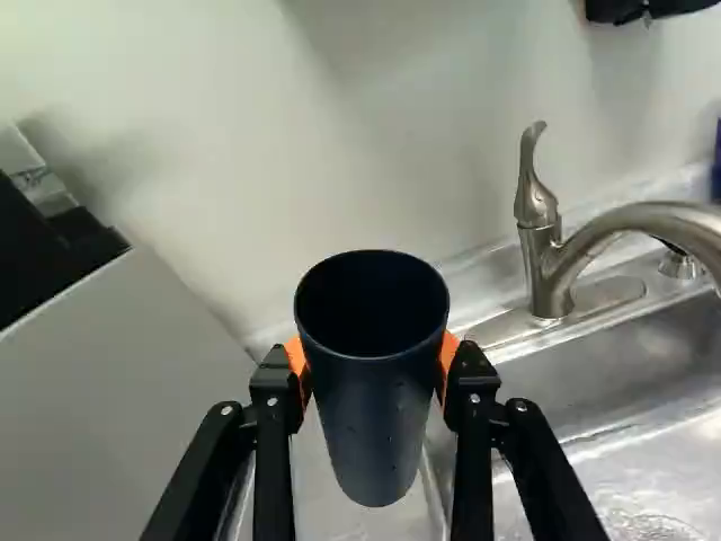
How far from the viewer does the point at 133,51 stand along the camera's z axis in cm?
31.6

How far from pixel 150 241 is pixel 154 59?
25.4 cm

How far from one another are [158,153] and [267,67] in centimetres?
19.5

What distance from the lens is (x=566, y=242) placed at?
0.302m

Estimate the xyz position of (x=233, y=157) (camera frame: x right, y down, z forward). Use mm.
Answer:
(-195, -175, 380)

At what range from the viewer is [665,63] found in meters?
0.350

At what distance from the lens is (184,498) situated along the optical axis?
8.6 centimetres

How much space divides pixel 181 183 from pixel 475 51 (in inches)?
17.22

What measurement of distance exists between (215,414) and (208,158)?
0.385 m

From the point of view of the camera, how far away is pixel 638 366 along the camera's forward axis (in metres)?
0.391

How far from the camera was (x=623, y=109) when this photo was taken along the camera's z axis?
0.378m

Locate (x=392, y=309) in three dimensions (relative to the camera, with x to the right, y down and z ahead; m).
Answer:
(0.012, 0.017, 0.163)

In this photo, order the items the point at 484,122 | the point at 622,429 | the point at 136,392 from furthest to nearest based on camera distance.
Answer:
the point at 622,429, the point at 484,122, the point at 136,392

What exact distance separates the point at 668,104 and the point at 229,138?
2.068 feet

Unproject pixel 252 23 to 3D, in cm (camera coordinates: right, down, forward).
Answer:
(-14.0, -30.3, 31.0)

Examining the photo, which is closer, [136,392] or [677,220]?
[677,220]

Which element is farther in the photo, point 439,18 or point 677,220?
point 439,18

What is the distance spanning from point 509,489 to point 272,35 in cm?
70.3

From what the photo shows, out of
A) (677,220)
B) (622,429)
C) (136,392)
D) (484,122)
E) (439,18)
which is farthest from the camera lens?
(622,429)

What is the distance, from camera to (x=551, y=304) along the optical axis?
37.5 centimetres

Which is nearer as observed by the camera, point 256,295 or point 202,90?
point 202,90

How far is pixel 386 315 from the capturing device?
0.166m

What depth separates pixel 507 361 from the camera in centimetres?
38.3
